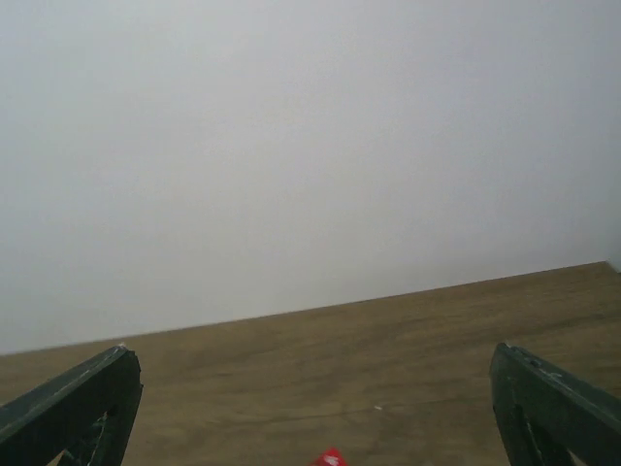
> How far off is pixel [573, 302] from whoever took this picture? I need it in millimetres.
425mm
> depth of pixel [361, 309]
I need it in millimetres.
509mm
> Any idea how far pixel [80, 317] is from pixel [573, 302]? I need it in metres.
0.688m
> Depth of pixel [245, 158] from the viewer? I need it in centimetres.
42.9cm
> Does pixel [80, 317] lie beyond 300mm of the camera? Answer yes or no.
yes
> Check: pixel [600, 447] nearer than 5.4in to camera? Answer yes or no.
yes
